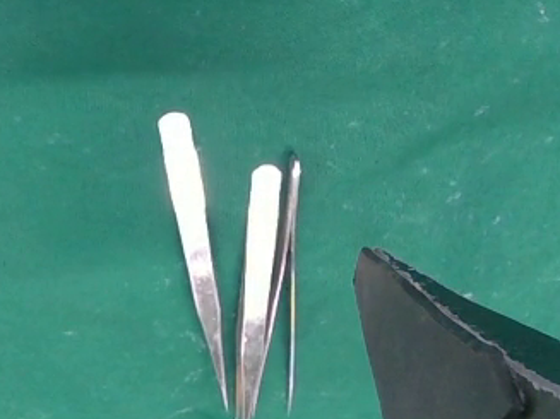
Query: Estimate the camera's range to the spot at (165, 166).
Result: Roughly 22.4 centimeters from the viewpoint.
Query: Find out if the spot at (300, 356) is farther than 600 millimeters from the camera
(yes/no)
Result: no
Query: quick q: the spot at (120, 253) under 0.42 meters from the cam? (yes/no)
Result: yes
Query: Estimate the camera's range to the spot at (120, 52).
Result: Its depth is about 19.8 centimeters.
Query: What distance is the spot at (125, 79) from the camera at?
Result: The depth is 20.3 centimeters.
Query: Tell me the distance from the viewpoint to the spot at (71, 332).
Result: Estimated at 25.8 centimeters.
